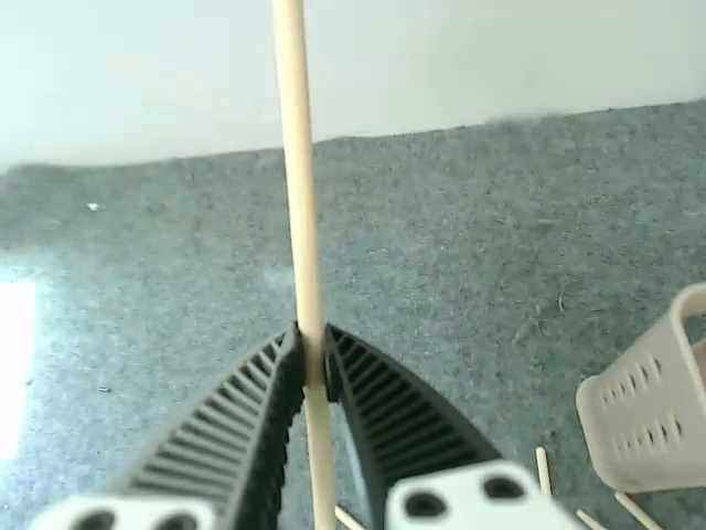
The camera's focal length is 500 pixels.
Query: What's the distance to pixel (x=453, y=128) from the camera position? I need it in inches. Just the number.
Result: 18.1
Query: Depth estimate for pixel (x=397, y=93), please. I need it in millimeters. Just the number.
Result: 431
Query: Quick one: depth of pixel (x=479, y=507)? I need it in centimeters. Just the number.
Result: 7.1
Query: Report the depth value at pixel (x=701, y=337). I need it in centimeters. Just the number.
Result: 34.2
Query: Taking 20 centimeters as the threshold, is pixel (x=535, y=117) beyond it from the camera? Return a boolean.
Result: True
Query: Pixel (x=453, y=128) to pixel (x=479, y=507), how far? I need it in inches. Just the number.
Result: 16.9
